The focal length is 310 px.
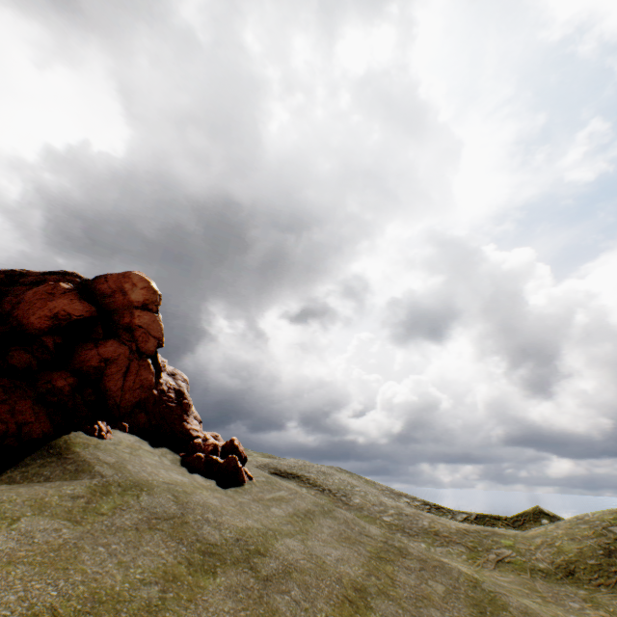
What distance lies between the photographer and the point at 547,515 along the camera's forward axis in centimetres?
4256

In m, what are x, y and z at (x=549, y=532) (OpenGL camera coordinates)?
(20.30, -18.91, -26.03)

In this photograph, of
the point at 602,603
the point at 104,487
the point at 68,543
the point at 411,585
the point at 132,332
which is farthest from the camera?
the point at 602,603

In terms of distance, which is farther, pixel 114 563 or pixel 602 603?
pixel 602 603

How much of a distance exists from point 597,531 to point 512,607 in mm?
22089

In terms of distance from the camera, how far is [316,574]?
875cm

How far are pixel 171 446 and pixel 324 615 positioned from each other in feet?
34.5

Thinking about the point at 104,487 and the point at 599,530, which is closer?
the point at 104,487

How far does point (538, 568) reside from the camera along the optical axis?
22.0m

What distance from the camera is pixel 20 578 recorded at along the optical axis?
5184 millimetres

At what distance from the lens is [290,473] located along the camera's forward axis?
36.3m

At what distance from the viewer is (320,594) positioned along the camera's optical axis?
8.03 meters

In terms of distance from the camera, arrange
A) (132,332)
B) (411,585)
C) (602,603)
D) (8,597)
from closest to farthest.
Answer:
(8,597) < (411,585) < (132,332) < (602,603)

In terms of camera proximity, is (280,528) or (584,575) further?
(584,575)

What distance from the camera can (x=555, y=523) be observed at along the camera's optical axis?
2792 centimetres

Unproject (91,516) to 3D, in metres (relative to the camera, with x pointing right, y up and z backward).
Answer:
(-5.28, -5.05, -7.50)

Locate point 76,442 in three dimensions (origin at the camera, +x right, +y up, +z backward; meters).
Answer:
(-8.04, -4.63, -10.70)

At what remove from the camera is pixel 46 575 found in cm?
546

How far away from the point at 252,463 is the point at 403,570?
33.7m

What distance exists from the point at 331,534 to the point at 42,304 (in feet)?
51.7

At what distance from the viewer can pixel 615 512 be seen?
87.4ft

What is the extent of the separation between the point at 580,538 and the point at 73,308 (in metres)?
37.6

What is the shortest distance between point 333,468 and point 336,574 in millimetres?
50353
